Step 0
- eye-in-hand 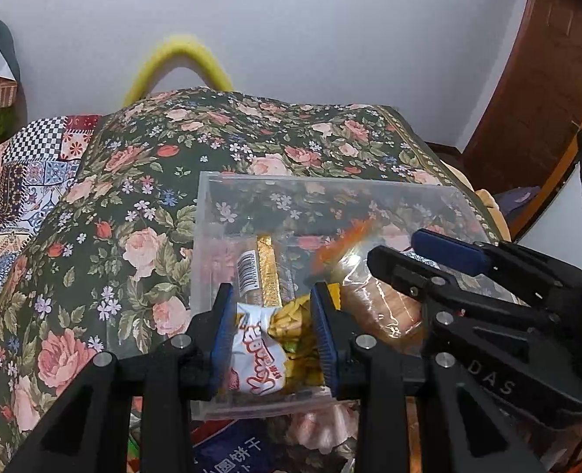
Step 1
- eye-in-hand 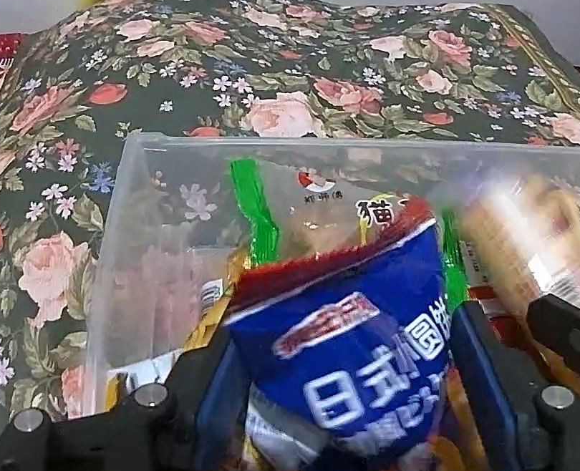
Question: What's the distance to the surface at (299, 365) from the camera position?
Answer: about 9.5 centimetres

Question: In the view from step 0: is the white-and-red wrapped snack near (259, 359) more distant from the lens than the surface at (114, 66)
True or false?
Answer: false

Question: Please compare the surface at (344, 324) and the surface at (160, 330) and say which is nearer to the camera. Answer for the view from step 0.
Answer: the surface at (344, 324)

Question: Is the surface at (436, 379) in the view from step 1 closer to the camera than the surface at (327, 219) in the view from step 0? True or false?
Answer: true

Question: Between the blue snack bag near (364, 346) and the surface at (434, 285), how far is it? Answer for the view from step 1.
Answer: about 2.5 centimetres

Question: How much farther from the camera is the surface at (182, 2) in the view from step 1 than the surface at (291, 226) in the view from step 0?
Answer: 19.2 centimetres

